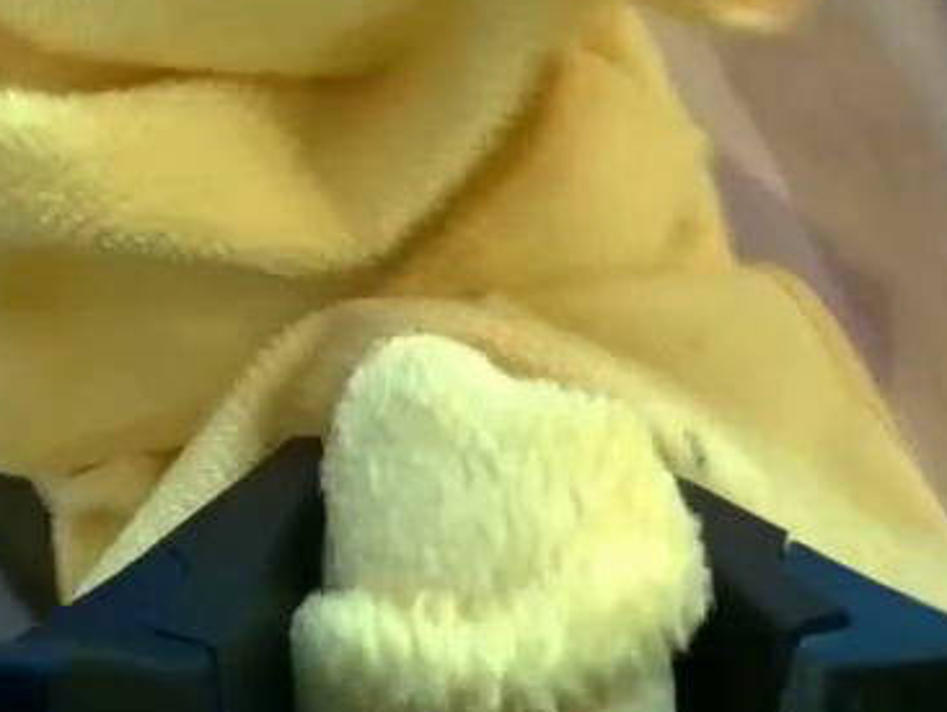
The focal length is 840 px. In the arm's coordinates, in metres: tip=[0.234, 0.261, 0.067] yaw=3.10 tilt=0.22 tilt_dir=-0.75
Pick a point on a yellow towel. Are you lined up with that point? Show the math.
Yellow towel: at (479, 547)
Spot straight below the gripper: (454, 471)
Offset right in the image ≈ 0.005 m
Offset up in the image ≈ 0.008 m, ignoring height (the point only appears below the landing spot because of the viewpoint)
Image right, in the arm's axes = (cos(yaw), sin(yaw)) = (cos(3.10), sin(3.10)) = (-0.999, 0.042)
Image up, in the arm's axes = (-sin(yaw), cos(yaw)) = (-0.042, -0.999)
Move = offset right * image right + offset up * image up = 0.005 * (-0.999, 0.042) + 0.008 * (-0.042, -0.999) = (-0.005, -0.008) m
Goal = tip + move = (0.234, 0.261) + (-0.005, -0.008) = (0.229, 0.253) m
Distance to move = sqrt((-0.005)^2 + (-0.008)^2) = 0.009 m
Lined up (within 0.02 m)? 0.009 < 0.02, so yes
